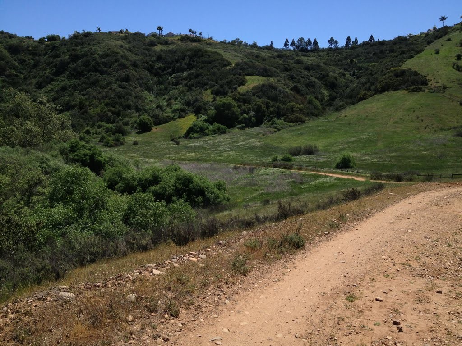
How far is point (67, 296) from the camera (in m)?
6.453
